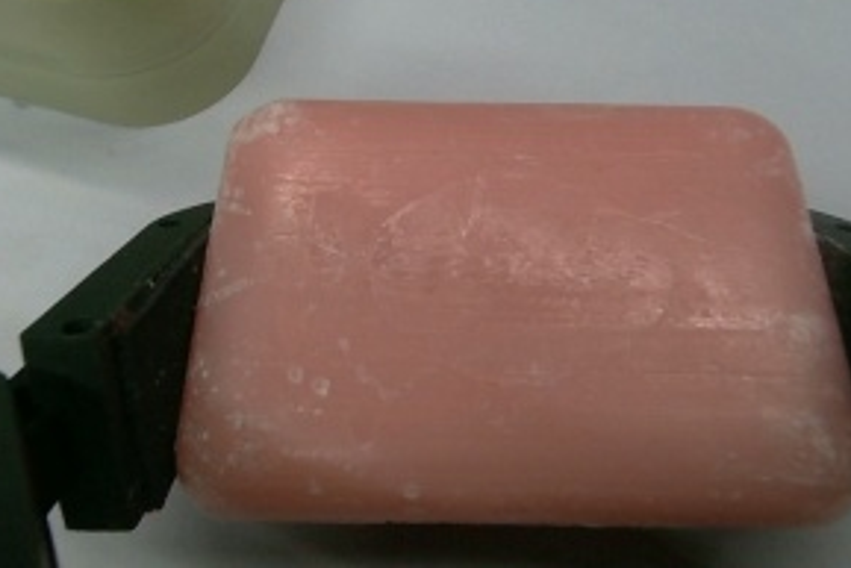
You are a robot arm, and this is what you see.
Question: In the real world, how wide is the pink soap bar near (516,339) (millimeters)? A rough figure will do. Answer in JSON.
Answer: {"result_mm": 47}

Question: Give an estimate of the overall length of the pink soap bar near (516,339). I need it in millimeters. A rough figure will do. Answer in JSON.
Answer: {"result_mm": 70}

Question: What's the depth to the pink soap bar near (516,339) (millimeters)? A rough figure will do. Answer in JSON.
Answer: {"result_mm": 68}

